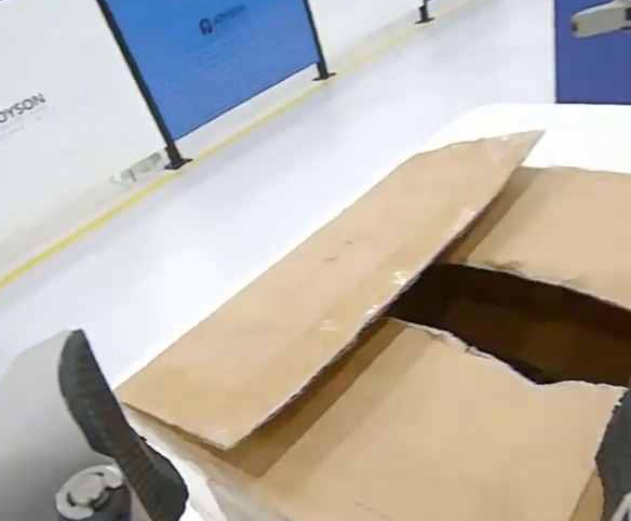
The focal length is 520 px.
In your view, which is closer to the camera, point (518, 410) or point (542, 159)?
point (518, 410)

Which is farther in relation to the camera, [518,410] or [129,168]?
[129,168]

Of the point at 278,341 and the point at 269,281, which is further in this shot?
the point at 269,281

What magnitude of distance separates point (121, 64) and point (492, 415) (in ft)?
10.405

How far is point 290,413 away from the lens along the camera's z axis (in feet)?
0.781

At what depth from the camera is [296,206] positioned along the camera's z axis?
236.7cm

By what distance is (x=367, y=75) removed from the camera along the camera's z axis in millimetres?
3747

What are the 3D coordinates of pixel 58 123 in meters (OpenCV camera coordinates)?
(-1.260, -0.662, 2.784)

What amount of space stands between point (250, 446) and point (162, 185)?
3006 millimetres

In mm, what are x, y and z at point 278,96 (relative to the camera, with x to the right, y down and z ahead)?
(-249, -1116, 3837)

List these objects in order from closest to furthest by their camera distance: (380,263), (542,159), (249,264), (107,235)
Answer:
(380,263), (542,159), (249,264), (107,235)

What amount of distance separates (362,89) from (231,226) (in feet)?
5.383

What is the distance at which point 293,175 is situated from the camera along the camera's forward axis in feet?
8.792

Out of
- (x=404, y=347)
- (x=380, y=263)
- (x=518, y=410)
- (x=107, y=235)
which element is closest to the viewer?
(x=518, y=410)

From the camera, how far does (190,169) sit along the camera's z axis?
3159mm

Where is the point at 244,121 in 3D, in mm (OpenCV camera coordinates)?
(-457, -898, 3644)

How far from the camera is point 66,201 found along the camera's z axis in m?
2.862

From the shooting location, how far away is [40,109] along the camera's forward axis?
272.1 cm

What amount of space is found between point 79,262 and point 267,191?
3.054 ft

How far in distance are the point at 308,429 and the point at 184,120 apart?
329.7cm

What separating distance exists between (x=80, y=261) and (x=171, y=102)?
1.184 meters

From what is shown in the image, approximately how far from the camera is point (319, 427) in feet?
0.738

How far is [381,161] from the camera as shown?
252.2 cm
